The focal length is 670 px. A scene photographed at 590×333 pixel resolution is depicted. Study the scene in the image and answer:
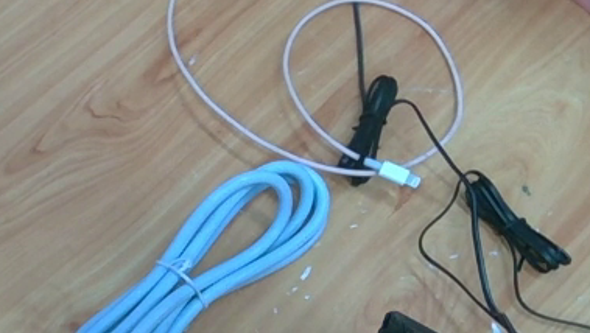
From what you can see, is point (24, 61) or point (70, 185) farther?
point (24, 61)

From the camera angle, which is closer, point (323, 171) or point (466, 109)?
point (323, 171)

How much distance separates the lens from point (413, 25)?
0.45 metres

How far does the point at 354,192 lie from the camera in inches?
15.20

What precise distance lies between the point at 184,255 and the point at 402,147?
0.485ft

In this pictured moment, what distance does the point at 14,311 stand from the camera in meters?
0.33

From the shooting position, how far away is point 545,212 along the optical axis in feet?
1.28

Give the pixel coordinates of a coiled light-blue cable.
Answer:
(190, 282)

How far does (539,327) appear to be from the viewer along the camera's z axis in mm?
360

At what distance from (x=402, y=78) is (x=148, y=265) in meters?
0.19

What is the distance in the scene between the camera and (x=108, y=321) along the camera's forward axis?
1.034ft

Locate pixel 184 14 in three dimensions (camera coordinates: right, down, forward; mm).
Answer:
(-72, -96, 434)

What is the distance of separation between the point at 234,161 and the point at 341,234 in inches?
2.89

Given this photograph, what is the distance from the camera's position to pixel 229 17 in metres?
0.44

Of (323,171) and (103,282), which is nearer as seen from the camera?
(103,282)

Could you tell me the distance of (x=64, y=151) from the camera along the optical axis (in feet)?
1.24

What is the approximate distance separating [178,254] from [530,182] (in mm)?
202

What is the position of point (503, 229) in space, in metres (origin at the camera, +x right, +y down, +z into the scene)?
(0.108, 0.034, 0.377)
